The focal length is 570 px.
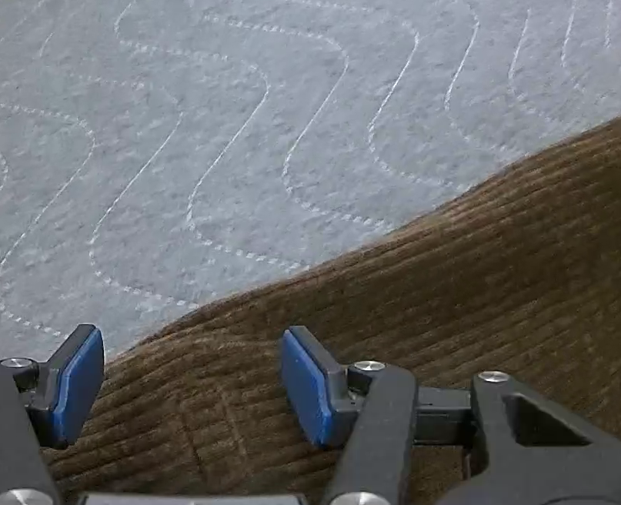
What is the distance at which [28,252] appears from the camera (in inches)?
10.85

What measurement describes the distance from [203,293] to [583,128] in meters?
0.258

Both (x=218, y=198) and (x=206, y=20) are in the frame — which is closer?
(x=218, y=198)

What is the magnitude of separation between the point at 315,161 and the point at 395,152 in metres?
0.046

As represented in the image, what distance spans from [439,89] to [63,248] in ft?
0.782

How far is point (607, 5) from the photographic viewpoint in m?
0.395

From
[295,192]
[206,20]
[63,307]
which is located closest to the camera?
[63,307]

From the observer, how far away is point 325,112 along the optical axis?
0.328 metres

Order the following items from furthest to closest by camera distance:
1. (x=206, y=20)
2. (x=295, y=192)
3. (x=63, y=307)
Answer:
1. (x=206, y=20)
2. (x=295, y=192)
3. (x=63, y=307)

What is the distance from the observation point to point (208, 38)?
0.346m

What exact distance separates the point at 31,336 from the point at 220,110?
0.165 metres

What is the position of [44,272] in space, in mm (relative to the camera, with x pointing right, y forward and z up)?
(-135, 272, -12)

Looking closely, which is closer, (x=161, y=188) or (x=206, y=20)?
(x=161, y=188)

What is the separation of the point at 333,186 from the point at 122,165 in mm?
116

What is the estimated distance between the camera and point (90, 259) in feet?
0.911

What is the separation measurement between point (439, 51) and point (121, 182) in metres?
0.218

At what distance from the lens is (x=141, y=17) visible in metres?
0.352

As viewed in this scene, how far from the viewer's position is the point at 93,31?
34.4 cm

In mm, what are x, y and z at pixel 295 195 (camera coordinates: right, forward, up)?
(-8, 303, 30)

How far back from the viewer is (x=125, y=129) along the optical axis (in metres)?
0.312

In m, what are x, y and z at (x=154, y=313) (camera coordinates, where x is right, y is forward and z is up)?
(-0.074, 0.269, -0.030)

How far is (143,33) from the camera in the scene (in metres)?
0.346

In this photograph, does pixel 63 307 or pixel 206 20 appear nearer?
pixel 63 307
